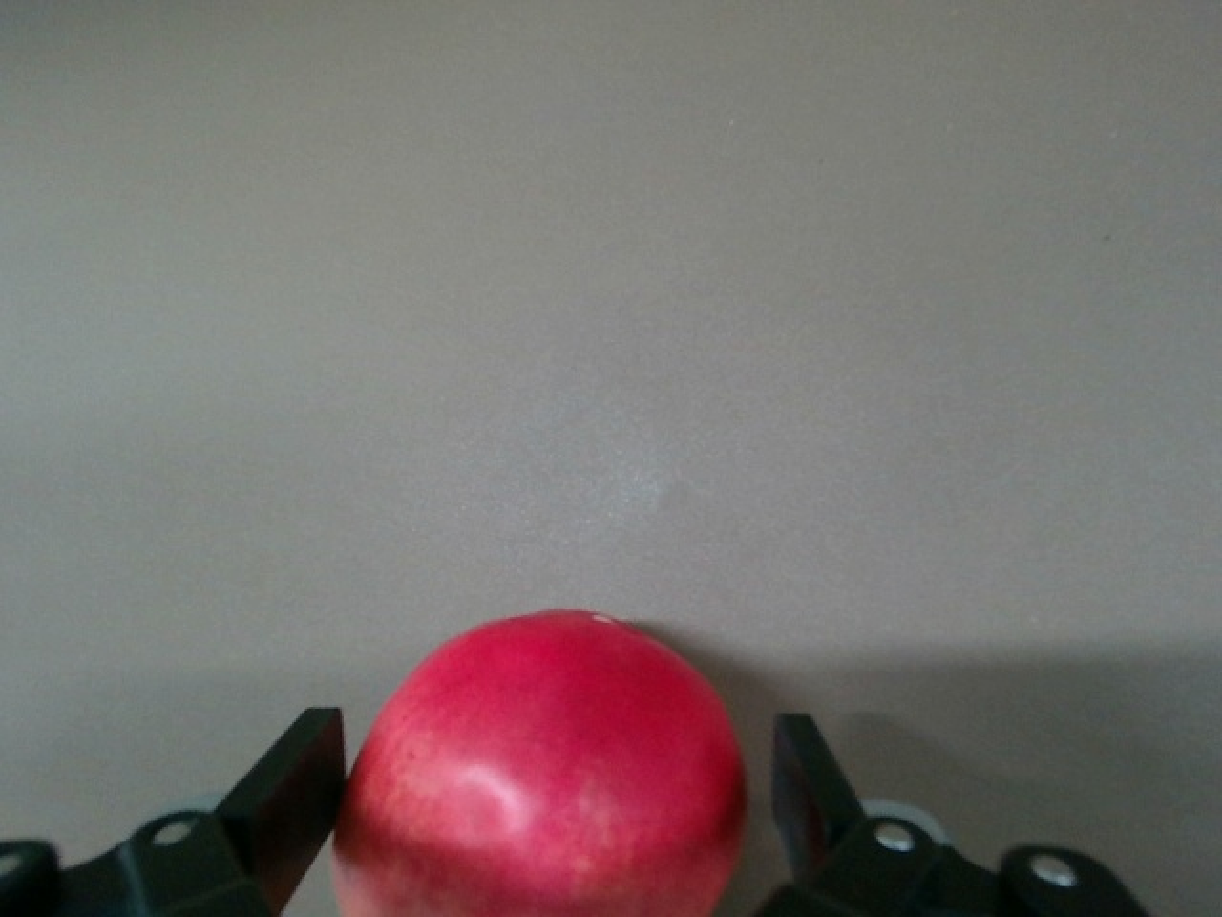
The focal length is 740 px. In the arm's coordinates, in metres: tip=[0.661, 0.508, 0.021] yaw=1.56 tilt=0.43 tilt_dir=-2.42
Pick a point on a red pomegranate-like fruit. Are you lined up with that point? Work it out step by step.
Red pomegranate-like fruit: pixel (543, 763)
Going straight down, the gripper lands at: (567, 730)
Error right in the picture ≈ 0.012 m (measured parallel to the ground, though from here the point appears left of the landing spot)
Error up in the picture ≈ 0.002 m
Picture right, in the arm's axes = (cos(yaw), sin(yaw)) = (cos(1.56), sin(1.56)) = (0.011, 1.000)
Picture up, in the arm's axes = (-sin(yaw), cos(yaw)) = (-1.000, 0.011)
Move = error right × picture right + error up × picture up = 0.012 × (0.011, 1.000) + 0.002 × (-1.000, 0.011) = (-0.002, 0.012) m
New position = tip + move = (0.661, 0.508) + (-0.002, 0.012) = (0.659, 0.520) m
Distance to move = √((-0.002)² + 0.012²) = 0.012 m
Lined up (within 0.02 m)? 0.012 < 0.02, so yes
